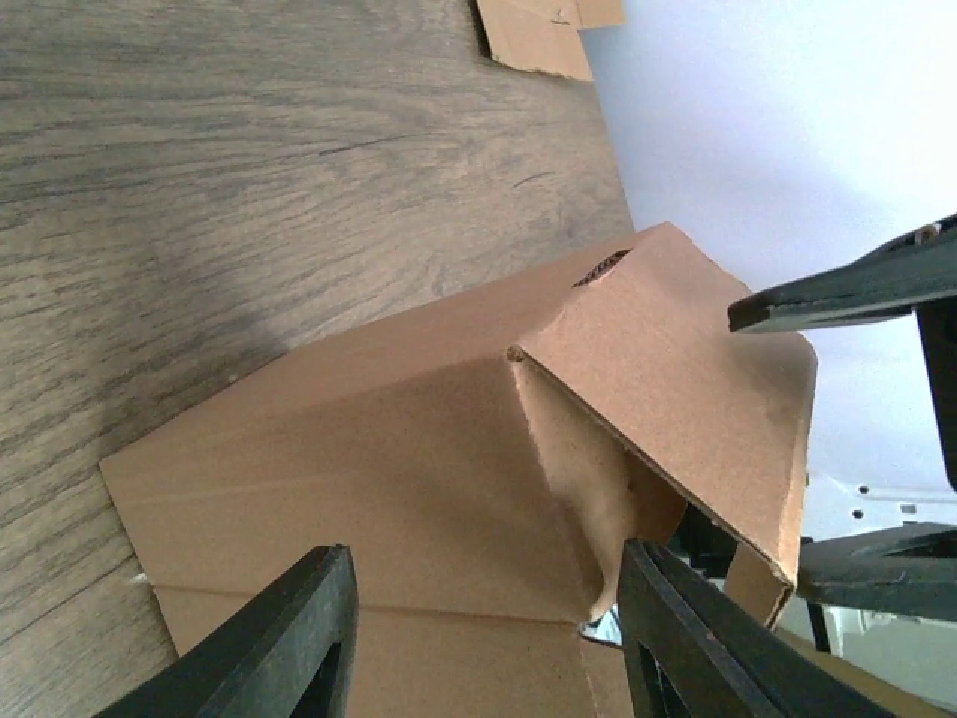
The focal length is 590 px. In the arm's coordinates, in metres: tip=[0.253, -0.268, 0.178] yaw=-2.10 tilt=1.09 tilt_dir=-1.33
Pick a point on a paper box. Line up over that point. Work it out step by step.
Paper box: at (483, 437)
Going straight down, the gripper lands at: (75, 543)
Error right in the image ≈ -0.001 m
Error up in the image ≈ 0.023 m
Image right, in the arm's axes = (cos(yaw), sin(yaw)) = (cos(-2.10), sin(-2.10)) = (-0.505, -0.863)
Image up, in the arm's axes = (-sin(yaw), cos(yaw)) = (0.863, -0.505)
Move = error right × image right + error up × image up = -0.001 × (-0.505, -0.863) + 0.023 × (0.863, -0.505) = (0.020, -0.011) m
Target = tip + move = (0.253, -0.268) + (0.020, -0.011) = (0.273, -0.279) m
Distance to move = √(0.020² + (-0.011)²) = 0.023 m
Lined up before the move (within 0.02 m)? 0.023 ≥ 0.02, so no
